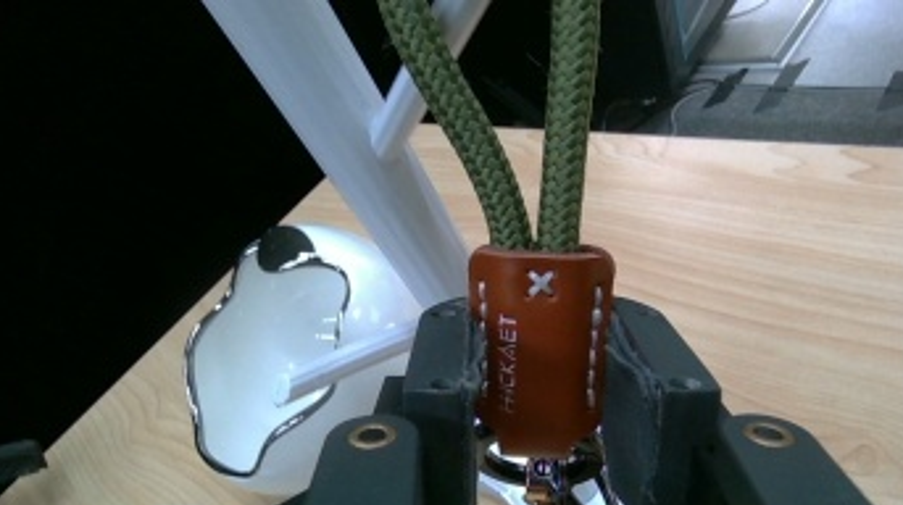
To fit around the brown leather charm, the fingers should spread 1.8 cm.
